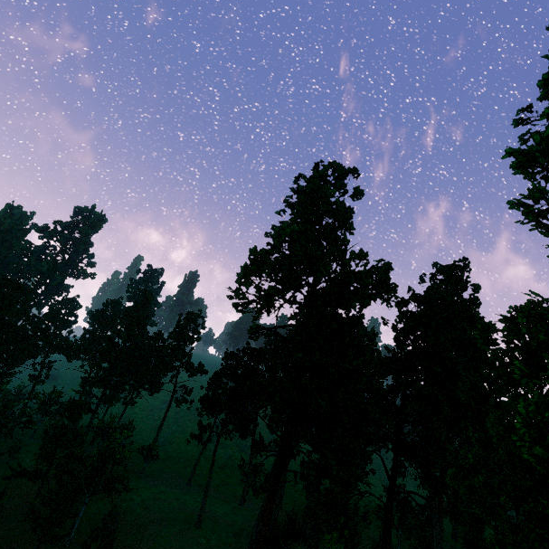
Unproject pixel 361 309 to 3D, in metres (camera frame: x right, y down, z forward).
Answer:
(8.35, 3.43, 27.45)

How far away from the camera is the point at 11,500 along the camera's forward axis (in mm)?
39883

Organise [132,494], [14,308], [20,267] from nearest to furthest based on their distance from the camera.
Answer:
[132,494] → [14,308] → [20,267]

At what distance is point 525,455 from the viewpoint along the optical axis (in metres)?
6.40

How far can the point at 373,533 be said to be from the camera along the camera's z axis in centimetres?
5046

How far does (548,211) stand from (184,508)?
52.0 m

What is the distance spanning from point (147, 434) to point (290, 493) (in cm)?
3587

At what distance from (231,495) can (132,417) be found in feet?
123

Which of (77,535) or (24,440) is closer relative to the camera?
(77,535)

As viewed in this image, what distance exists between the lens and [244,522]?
136 ft

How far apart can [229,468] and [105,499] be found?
90.5 ft

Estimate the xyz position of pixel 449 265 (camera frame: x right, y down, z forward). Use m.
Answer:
(26.71, -1.29, 43.68)

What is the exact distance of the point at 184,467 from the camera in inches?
2261

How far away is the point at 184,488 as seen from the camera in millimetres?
48777

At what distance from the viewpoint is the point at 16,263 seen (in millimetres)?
77796

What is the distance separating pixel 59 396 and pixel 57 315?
18.4 meters

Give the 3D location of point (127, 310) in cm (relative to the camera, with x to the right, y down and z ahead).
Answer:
(-3283, 822, 6520)

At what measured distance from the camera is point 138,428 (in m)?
71.0

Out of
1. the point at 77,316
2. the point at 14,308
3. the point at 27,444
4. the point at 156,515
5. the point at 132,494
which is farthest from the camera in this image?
the point at 77,316

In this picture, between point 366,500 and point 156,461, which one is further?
point 366,500

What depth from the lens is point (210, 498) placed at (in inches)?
1884

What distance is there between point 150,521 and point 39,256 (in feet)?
246

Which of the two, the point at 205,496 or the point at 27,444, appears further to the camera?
the point at 27,444
